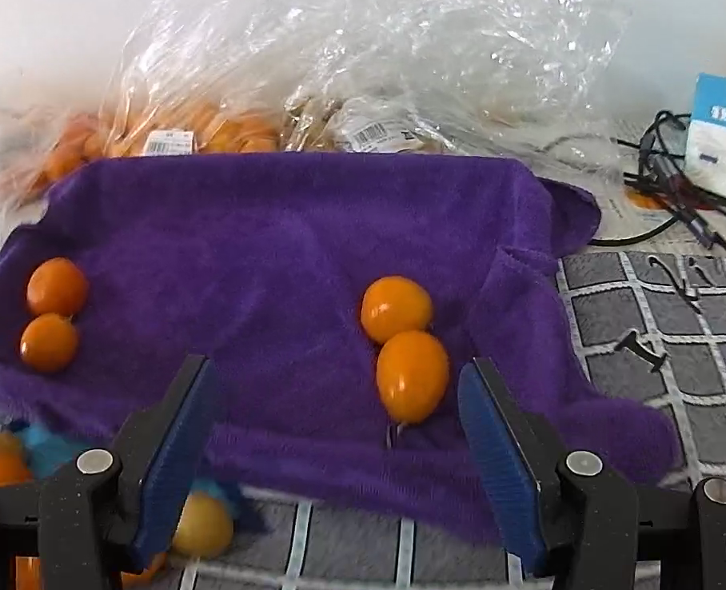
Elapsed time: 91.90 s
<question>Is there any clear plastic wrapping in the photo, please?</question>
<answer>Yes, there is clear plastic wrapping at the back.</answer>
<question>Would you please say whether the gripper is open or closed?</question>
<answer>The gripper is open.</answer>
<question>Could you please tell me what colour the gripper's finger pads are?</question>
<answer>The gripper's finger pads are blue.</answer>
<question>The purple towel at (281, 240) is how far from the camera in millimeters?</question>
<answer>309</answer>
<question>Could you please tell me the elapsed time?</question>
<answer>91.90 s</answer>
